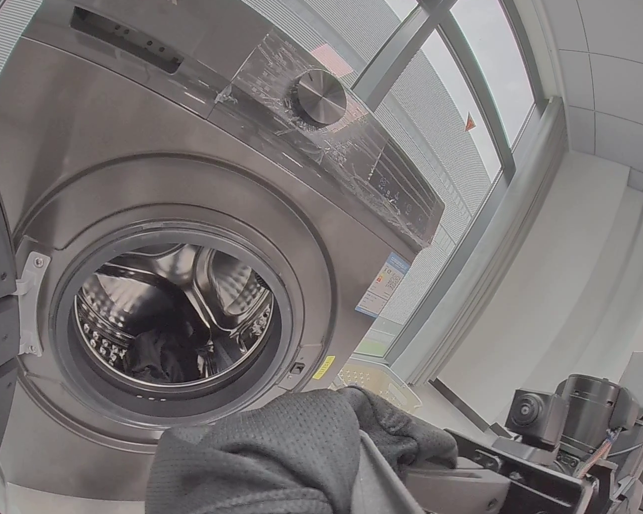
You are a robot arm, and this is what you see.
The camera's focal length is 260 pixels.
Going by depth from the camera, is point (319, 352) the nearer one relative to point (474, 362)?
(A) No (B) Yes
=> (B)
Please report the distance between the lens and point (191, 216).
(A) 17 cm (B) 25 cm
=> (B)
Please estimate how far point (191, 216) lies from point (239, 326).
(A) 23 cm (B) 48 cm
=> (B)
Tell me how far it is between point (146, 348) and point (158, 265).
(A) 145 cm (B) 35 cm (C) 18 cm (D) 72 cm
=> (C)
